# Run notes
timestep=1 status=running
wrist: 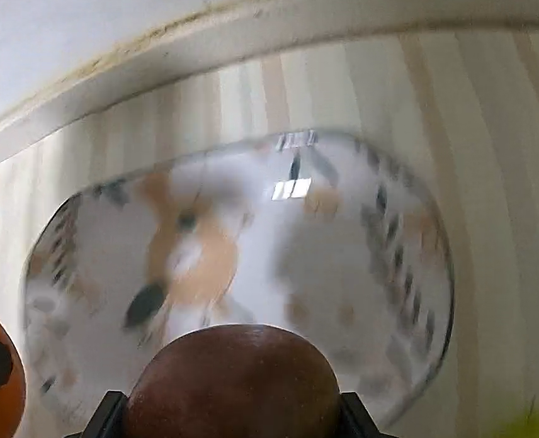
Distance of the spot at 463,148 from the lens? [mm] 197 mm
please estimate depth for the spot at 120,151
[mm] 271 mm
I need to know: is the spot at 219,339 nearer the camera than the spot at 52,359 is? Yes
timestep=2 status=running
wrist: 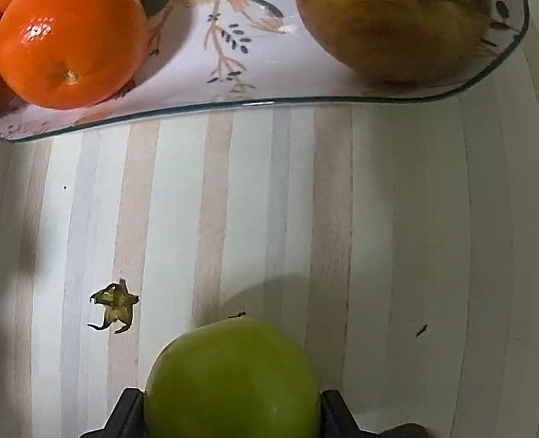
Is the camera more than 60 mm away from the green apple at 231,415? Yes
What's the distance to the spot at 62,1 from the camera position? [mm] 114 mm
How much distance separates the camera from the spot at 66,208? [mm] 167 mm
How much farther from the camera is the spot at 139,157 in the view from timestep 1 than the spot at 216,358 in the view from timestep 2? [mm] 174 mm
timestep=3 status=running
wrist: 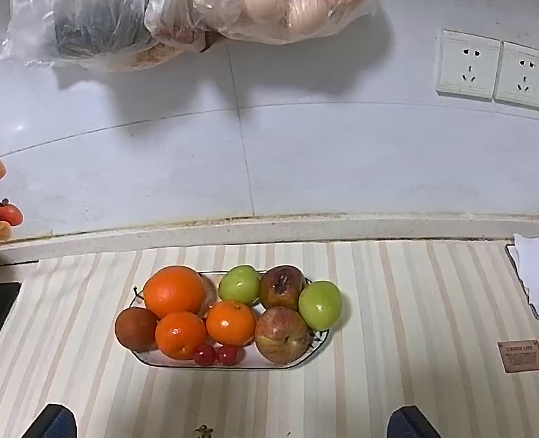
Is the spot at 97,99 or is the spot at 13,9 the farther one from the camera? The spot at 97,99
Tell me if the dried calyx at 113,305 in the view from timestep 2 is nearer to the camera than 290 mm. Yes
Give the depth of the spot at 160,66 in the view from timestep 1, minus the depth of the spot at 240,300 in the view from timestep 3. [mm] -236 mm
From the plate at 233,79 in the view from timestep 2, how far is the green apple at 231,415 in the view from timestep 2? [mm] 120 mm
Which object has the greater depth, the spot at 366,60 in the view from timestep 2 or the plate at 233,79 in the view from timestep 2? The plate at 233,79 in the view from timestep 2
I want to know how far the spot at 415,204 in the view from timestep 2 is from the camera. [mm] 134 mm
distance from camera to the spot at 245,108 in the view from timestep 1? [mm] 245 mm
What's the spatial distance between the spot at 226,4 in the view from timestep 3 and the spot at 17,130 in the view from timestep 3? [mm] 383 mm
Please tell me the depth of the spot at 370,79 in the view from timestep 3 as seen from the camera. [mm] 469 mm
